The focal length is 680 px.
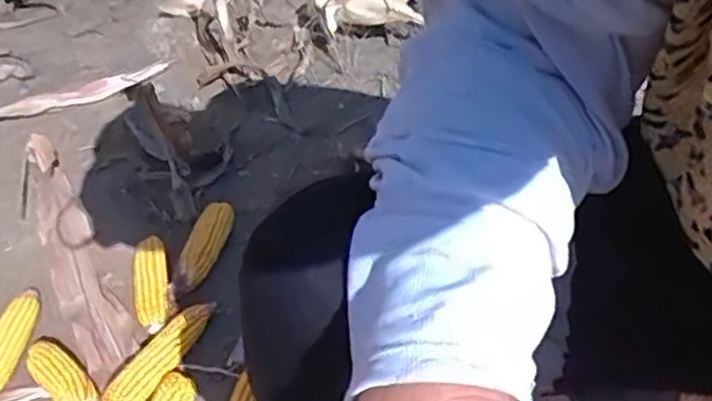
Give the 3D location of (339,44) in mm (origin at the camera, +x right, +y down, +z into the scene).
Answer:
(-33, -314, 1368)

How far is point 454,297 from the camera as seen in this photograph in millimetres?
251

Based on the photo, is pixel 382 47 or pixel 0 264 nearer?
pixel 0 264

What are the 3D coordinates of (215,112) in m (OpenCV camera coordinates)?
(-0.261, -0.165, 1.261)

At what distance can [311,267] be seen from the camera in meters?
0.319

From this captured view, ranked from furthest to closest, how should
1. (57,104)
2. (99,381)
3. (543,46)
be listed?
(57,104)
(99,381)
(543,46)

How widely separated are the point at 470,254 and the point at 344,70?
1075mm

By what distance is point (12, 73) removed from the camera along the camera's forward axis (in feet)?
4.362

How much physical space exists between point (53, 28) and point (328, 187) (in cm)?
129.6

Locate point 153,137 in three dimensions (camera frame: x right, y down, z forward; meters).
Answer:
(-0.360, -0.113, 1.202)

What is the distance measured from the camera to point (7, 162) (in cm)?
116.3

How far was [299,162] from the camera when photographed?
109.2 cm

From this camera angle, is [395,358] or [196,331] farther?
[196,331]

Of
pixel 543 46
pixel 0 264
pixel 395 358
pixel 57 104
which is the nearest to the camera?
pixel 395 358

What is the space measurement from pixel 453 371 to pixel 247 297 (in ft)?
0.485

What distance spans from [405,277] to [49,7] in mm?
1469

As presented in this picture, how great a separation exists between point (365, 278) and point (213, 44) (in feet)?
4.024

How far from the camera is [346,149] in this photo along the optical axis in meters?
1.097

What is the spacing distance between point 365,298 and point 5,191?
3.341ft

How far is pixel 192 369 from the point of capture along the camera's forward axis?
33.23 inches

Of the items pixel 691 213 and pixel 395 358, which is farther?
pixel 691 213

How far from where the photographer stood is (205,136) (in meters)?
1.203

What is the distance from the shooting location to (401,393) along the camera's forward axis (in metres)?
0.239
